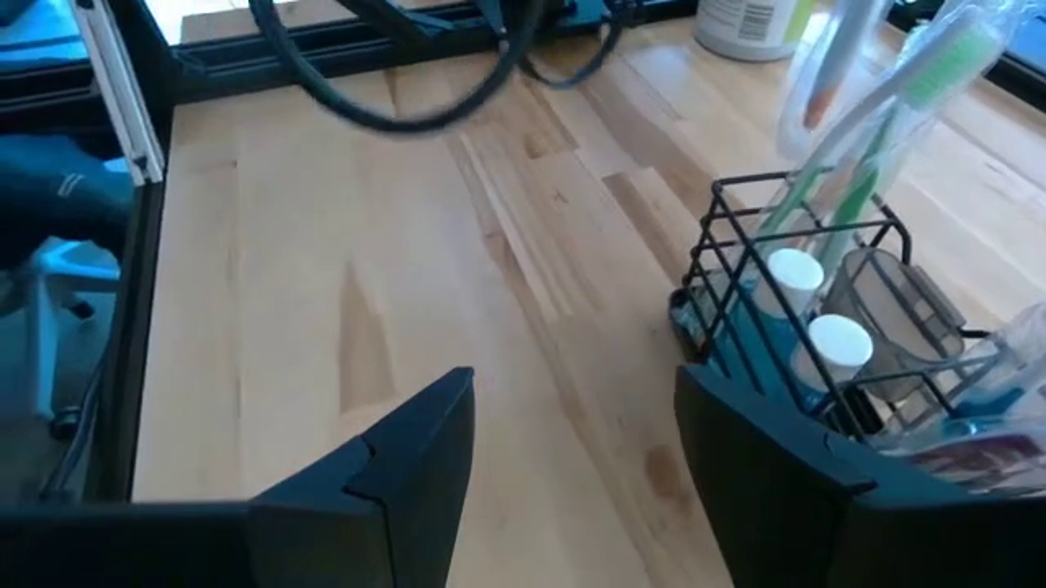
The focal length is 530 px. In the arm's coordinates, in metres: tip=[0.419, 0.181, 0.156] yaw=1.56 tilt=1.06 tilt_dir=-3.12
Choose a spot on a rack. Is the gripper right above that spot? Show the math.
Rack: at (698, 309)
Spot straight below the gripper: (580, 569)
Error right in the picture ≈ 0.071 m
Error up in the picture ≈ 0.121 m
Picture right, in the arm's axes = (cos(yaw), sin(yaw)) = (cos(1.56), sin(1.56)) = (0.011, 1.000)
Picture up, in the arm's axes = (-sin(yaw), cos(yaw)) = (-1.000, 0.011)
Move = error right × picture right + error up × picture up = 0.071 × (0.011, 1.000) + 0.121 × (-1.000, 0.011) = (-0.120, 0.072) m
Target = tip + move = (0.419, 0.181) + (-0.120, 0.072) = (0.299, 0.253) m
Length of the move = √((-0.120)² + 0.072²) = 0.140 m
Lined up (within 0.02 m)? 0.140 ≥ 0.02, so no
